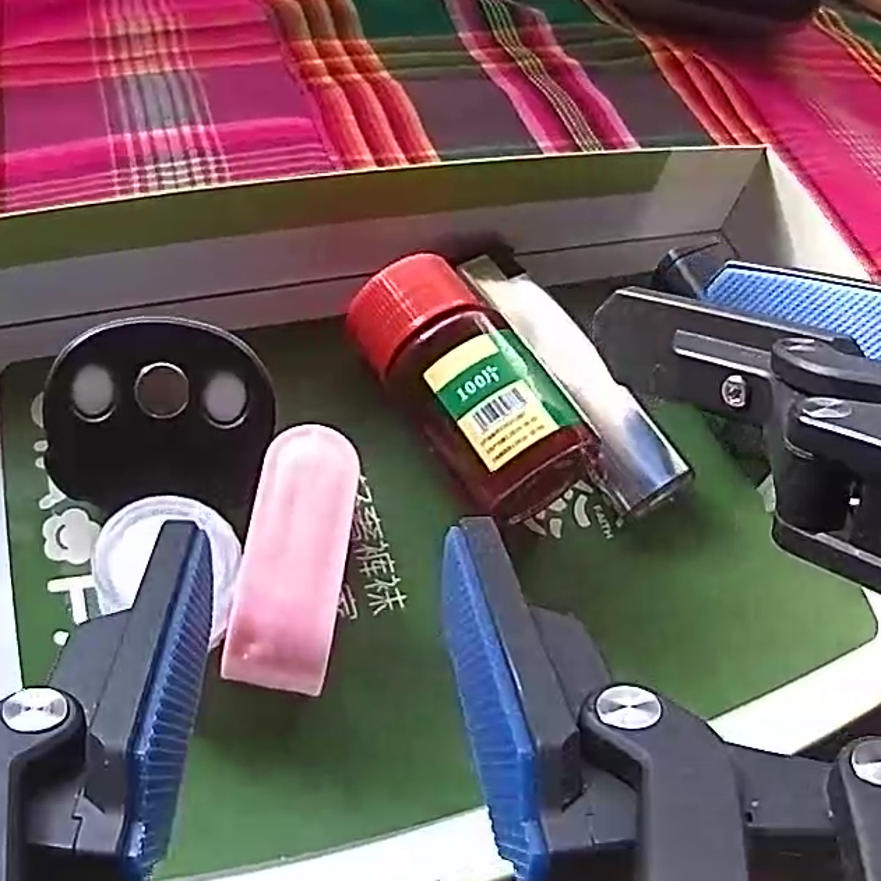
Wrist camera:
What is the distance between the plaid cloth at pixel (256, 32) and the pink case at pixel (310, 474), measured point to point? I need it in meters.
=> 0.194
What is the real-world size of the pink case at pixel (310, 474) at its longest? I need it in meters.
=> 0.048
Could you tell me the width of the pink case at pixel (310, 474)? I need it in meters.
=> 0.017
